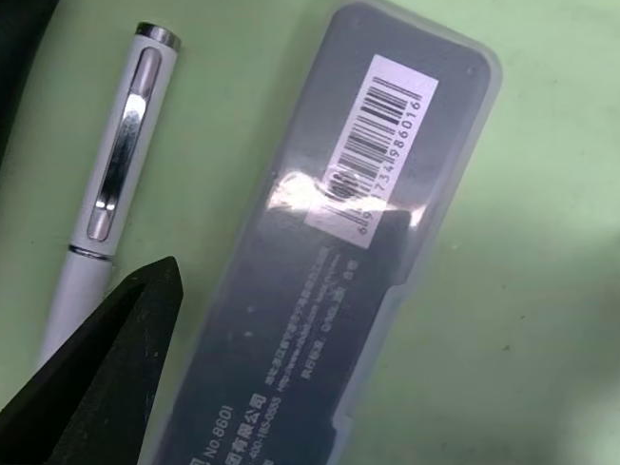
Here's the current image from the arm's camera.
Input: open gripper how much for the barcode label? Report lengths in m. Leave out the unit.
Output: 0.013
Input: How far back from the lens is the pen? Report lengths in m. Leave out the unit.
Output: 0.127
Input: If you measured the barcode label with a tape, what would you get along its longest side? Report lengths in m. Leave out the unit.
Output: 0.035
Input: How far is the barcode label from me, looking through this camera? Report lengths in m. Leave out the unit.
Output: 0.119
